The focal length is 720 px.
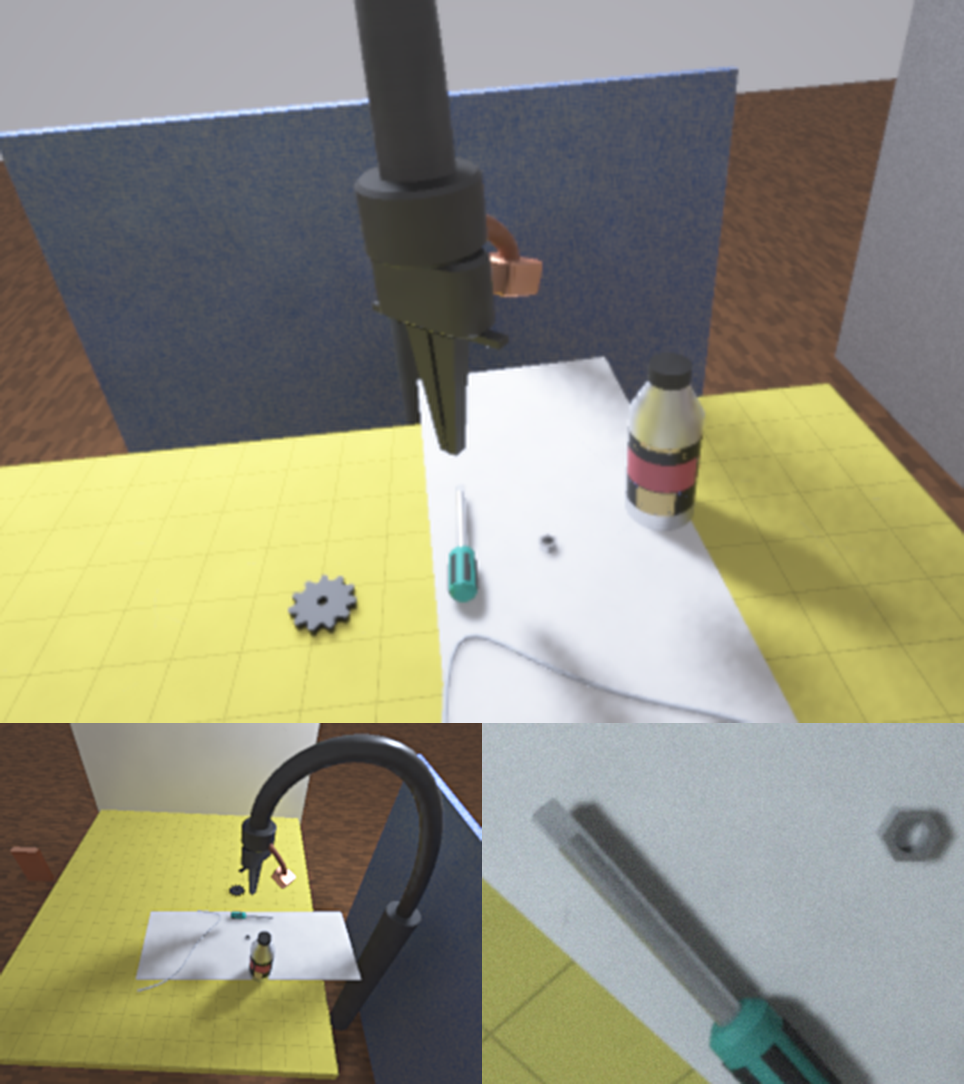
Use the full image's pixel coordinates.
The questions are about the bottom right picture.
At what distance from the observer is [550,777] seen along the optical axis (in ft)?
0.60

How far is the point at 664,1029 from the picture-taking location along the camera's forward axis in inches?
8.00

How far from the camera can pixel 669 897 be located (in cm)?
19.3

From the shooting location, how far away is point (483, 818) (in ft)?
0.61
